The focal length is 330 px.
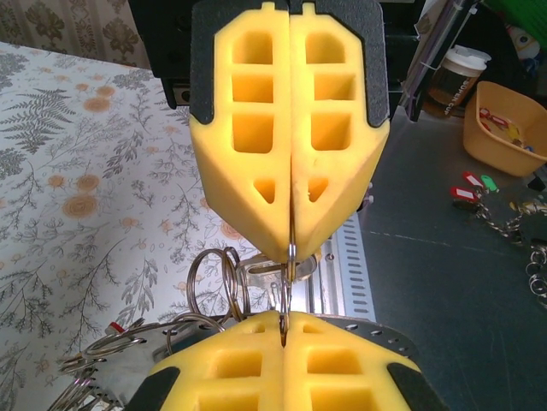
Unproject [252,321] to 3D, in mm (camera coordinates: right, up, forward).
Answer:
(-6, -29, 84)

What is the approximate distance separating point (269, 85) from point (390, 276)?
0.425m

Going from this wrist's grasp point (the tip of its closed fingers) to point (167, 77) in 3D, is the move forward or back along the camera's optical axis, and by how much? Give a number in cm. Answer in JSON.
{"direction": "forward", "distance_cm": 3.9}

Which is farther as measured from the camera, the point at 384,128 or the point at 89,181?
the point at 89,181

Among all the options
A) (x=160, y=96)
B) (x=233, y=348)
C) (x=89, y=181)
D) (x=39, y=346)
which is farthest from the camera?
(x=160, y=96)

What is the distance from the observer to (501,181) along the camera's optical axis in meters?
0.635

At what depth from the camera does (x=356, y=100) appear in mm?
84

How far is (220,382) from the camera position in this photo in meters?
0.060

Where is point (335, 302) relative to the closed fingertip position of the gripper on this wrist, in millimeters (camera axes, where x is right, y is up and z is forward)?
(72, -87, 323)

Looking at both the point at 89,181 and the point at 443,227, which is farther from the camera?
the point at 443,227

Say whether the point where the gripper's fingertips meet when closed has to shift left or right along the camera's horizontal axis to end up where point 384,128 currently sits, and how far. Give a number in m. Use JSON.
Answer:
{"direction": "right", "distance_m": 0.025}

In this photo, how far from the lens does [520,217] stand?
563 mm

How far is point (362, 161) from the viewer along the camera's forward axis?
0.264 ft

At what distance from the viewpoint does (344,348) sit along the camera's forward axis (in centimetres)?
7.1

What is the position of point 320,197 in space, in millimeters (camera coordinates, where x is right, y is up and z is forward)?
(10, 2, 78)

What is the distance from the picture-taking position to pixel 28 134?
48.7 cm

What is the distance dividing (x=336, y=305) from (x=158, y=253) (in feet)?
0.753

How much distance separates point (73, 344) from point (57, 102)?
0.406 m

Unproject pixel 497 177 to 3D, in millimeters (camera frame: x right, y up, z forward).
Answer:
(429, 55, 642)

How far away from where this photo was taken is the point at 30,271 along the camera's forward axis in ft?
1.197

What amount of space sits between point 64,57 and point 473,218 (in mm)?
796

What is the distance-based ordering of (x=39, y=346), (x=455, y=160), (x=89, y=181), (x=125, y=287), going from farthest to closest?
(x=455, y=160), (x=89, y=181), (x=125, y=287), (x=39, y=346)

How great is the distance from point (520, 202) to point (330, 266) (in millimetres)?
411

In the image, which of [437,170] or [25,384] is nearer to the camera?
[25,384]

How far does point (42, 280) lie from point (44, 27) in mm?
563

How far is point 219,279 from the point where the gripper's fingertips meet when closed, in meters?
0.324

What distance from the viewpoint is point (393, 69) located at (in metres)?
0.132
